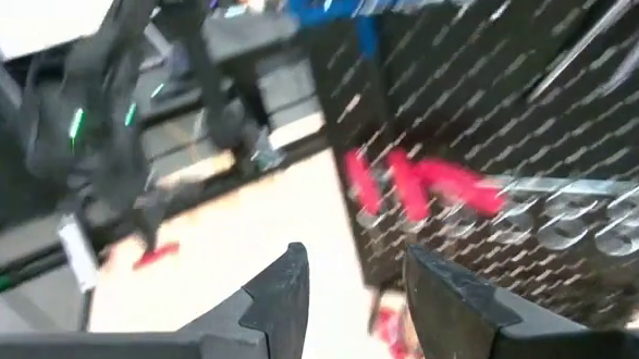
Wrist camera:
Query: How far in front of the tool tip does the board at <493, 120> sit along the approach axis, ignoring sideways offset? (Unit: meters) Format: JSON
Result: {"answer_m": 0.188}
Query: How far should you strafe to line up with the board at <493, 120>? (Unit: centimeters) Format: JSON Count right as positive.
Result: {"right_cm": 12.3}
